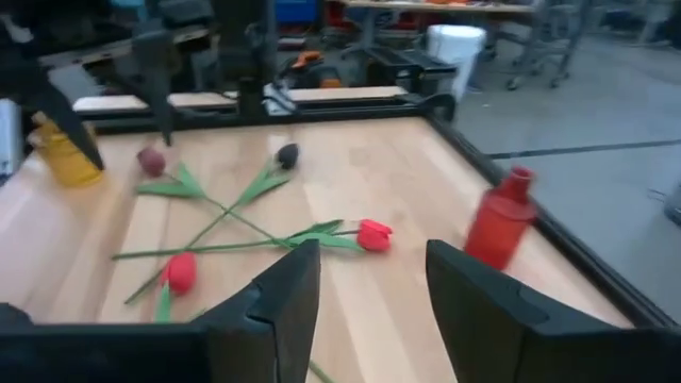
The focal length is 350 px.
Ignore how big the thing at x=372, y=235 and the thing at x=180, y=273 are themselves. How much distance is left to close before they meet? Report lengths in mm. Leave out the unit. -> 183
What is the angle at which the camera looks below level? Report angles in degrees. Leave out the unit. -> 37
